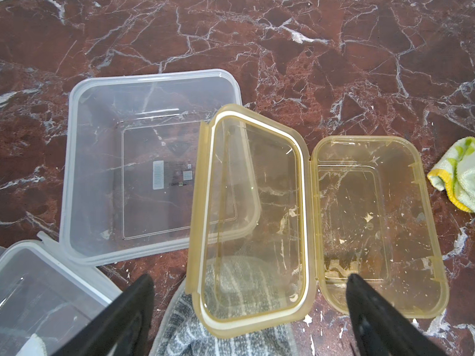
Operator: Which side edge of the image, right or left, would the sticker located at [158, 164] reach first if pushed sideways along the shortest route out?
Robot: Left
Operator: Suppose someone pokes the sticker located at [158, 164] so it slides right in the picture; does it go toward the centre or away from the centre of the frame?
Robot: Toward the centre
